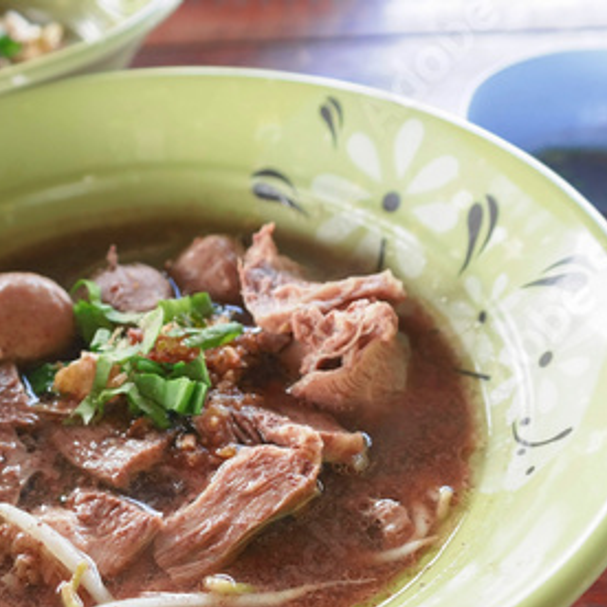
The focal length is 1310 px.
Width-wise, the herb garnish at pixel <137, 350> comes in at 31 mm.
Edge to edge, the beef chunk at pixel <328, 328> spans 33 mm.
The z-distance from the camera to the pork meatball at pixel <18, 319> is 286 mm.
